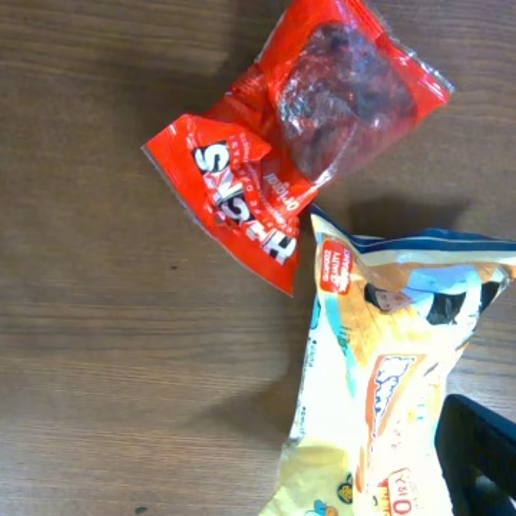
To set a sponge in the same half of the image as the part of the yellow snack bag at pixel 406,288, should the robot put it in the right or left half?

Right.

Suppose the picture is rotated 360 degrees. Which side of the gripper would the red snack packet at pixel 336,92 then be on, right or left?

Right.

